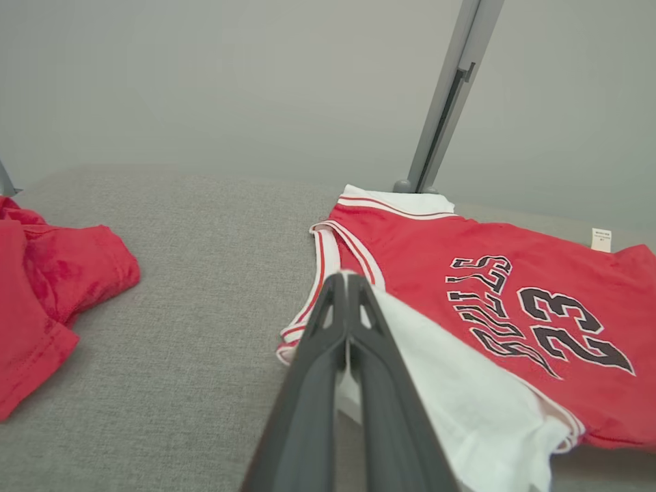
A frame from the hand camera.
Measure how far pixel column 544, row 172 and pixel column 111, row 120 are from each other. Measure in cm. 97.1 centimetres.
From this vantage point, how far off is pixel column 654, row 293, in cm? 34.2 centimetres.
What's the distance to pixel column 121, row 177 from the camera position, in cm? 44.3 centimetres.
Could you tell me how far apart pixel column 613, row 364 and pixel column 372, row 237 really are, in cm? 25.2 centimetres.
How far from the camera would you say pixel column 585, row 371 is, in cm? 25.4 centimetres.
Pixel column 111, row 120 — depth, in cm? 75.1 centimetres.
